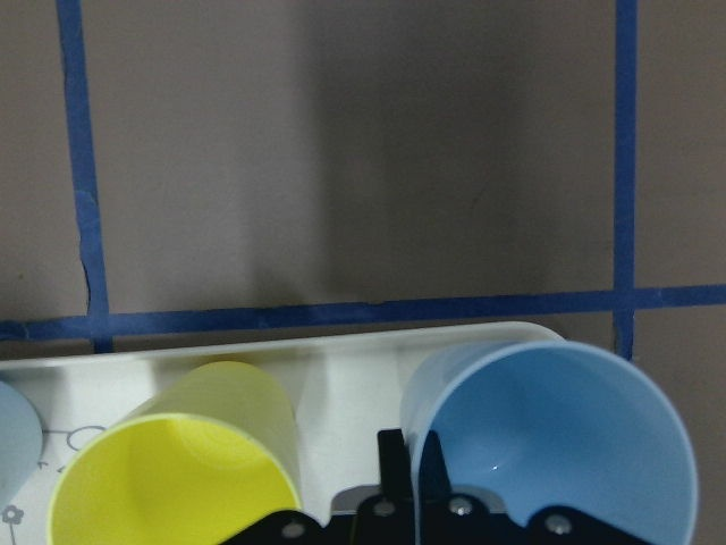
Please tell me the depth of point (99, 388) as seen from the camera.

23.2cm.

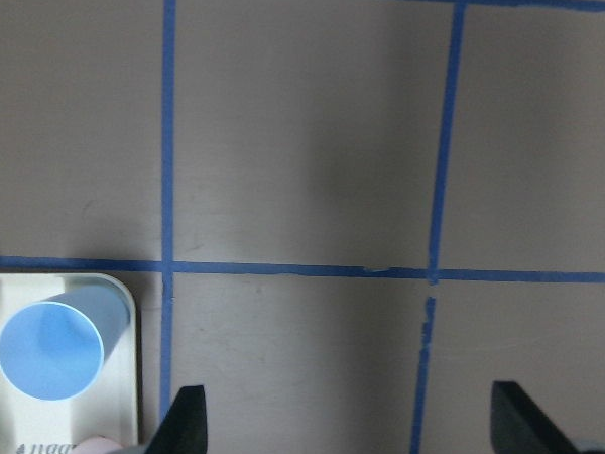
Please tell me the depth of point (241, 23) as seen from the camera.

38.9cm.

